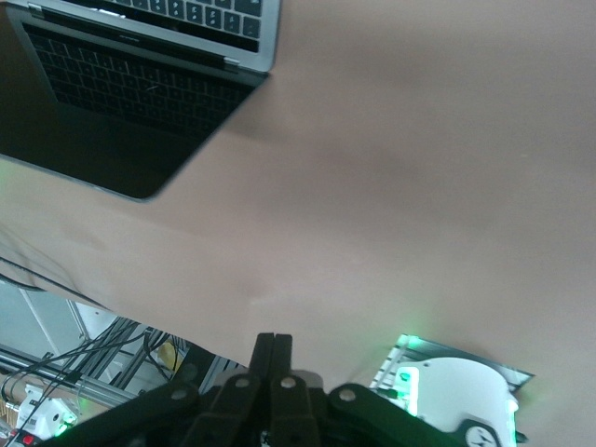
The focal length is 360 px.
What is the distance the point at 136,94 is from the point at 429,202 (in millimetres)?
306

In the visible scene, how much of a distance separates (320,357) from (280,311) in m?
0.128

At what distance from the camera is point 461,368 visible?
517mm

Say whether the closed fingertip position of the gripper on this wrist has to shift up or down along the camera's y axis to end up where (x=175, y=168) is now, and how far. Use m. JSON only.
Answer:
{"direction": "up", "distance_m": 0.096}

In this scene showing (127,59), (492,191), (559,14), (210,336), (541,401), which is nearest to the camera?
(559,14)

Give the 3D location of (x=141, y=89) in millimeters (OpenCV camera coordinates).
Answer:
(-132, -112, 297)

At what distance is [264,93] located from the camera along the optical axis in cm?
36.9

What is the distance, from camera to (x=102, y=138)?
0.242 metres

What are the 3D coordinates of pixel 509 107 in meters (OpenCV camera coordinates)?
(0.186, -0.104, 0.317)

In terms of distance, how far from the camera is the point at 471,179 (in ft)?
1.203

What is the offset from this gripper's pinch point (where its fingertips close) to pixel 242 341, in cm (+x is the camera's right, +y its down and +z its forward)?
(-9.9, 16.1, 51.8)

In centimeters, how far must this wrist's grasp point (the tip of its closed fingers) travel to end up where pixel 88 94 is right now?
25.3

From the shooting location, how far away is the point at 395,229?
42.9cm

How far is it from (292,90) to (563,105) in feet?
0.791

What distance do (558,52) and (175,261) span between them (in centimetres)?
54.3

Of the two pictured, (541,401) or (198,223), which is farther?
(541,401)

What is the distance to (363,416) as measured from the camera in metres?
0.099

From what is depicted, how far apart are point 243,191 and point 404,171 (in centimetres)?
19.8

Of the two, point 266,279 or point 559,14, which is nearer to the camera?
point 559,14

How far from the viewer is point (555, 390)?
531 mm

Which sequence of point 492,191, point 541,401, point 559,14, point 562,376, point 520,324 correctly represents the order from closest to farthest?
point 559,14
point 492,191
point 520,324
point 562,376
point 541,401

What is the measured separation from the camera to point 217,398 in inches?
4.29

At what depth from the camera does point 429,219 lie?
408mm

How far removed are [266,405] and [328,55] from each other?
0.991 feet

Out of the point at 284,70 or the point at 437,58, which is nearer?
the point at 437,58

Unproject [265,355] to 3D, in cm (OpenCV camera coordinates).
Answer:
(-1.3, 5.0, 13.8)

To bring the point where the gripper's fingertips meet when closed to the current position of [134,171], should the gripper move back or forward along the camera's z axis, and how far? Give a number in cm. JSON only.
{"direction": "forward", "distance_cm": 5.9}
